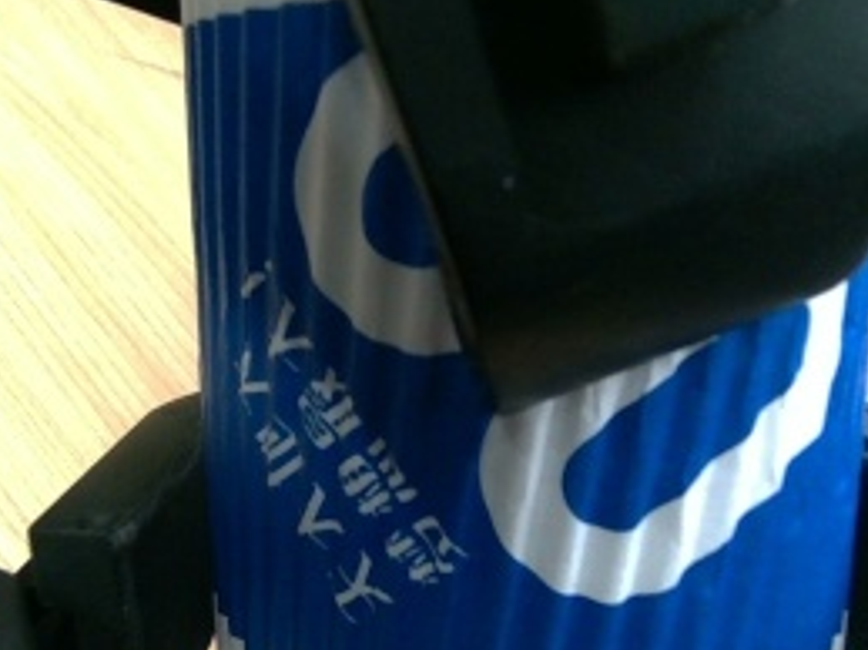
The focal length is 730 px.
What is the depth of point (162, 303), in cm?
23.6
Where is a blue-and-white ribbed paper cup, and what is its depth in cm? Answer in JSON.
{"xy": [534, 588], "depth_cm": 5.2}
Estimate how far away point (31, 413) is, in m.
0.174
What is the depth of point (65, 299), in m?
0.209
